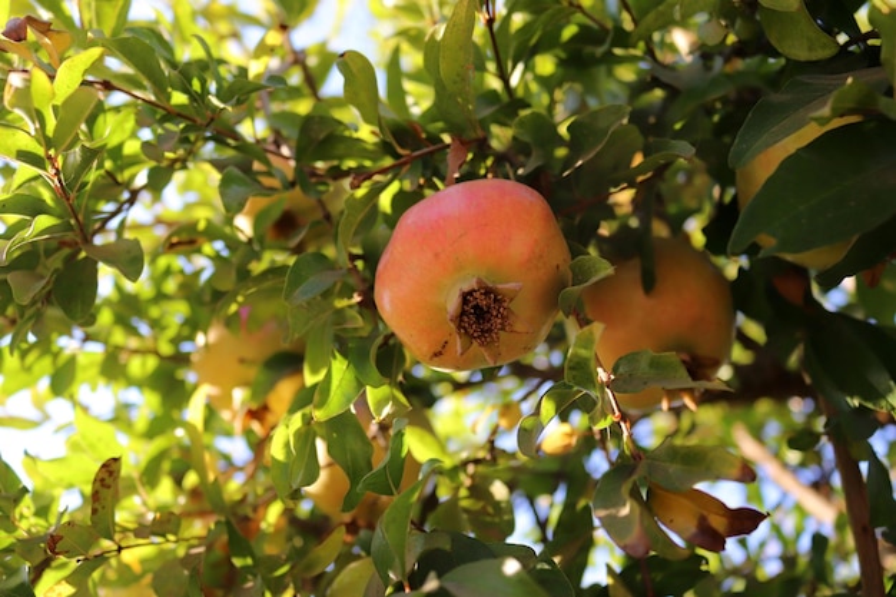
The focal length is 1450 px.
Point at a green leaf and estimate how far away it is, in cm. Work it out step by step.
Position in the image: (793, 110)
Endpoints: (729, 156), (882, 69)
Span in pixels = sqrt((882 - 729)^2 + (156 - 69)^2) = 176 px
Actual span ≈ 6.8 cm
Distance = focal length * actual span / span in pixels = 1450 * 6.8 / 176 = 56.0 cm
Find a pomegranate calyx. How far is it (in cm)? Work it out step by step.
Position in the image: (484, 315)
Endpoints: (461, 354), (497, 284)
Span in pixels = sqrt((497 - 461)^2 + (354 - 284)^2) = 79 px
Actual span ≈ 3.1 cm
Distance = focal length * actual span / span in pixels = 1450 * 3.1 / 79 = 56.9 cm
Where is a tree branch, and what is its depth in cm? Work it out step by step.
Position in the image: (785, 477)
Endpoints: (732, 428), (835, 520)
Span in pixels = sqrt((835 - 732)^2 + (520 - 428)^2) = 138 px
Actual span ≈ 10.8 cm
Distance = focal length * actual span / span in pixels = 1450 * 10.8 / 138 = 113.5 cm
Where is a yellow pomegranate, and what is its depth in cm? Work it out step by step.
Position in the image: (664, 314)
Endpoints: (601, 334), (730, 295)
Span in pixels = sqrt((730 - 601)^2 + (334 - 295)^2) = 135 px
Actual span ≈ 6.5 cm
Distance = focal length * actual span / span in pixels = 1450 * 6.5 / 135 = 69.8 cm
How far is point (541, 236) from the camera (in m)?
0.586
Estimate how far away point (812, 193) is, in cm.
50.8
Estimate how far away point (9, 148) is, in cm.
60.0
